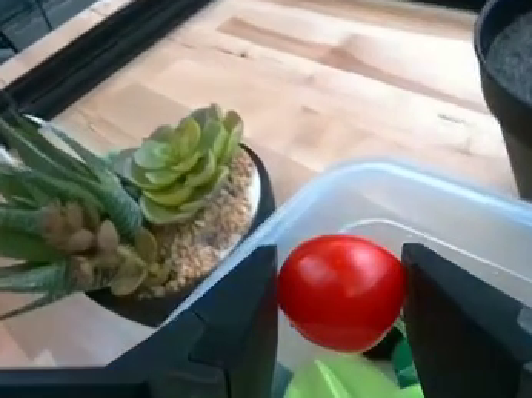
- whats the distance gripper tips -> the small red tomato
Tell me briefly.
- 1.4 cm from the fingertips.
